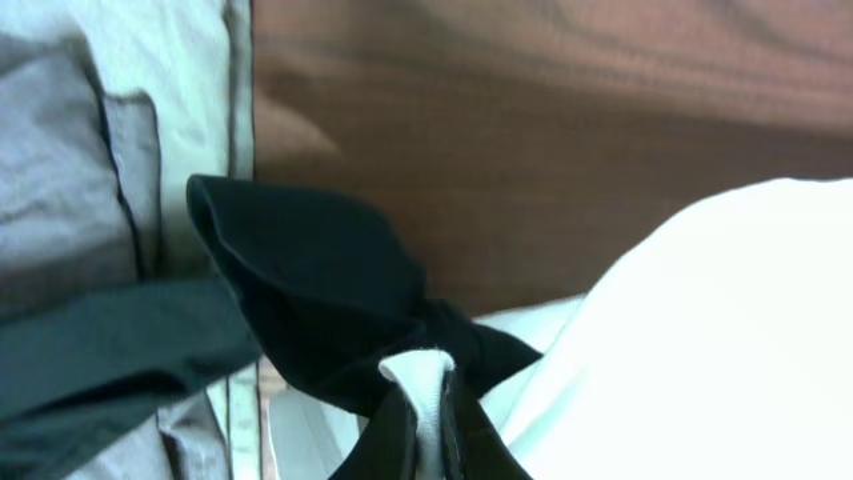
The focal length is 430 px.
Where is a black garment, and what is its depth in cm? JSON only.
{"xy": [111, 355], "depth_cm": 19.6}
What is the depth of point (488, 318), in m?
0.259
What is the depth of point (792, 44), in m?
0.249
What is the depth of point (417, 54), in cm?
23.6
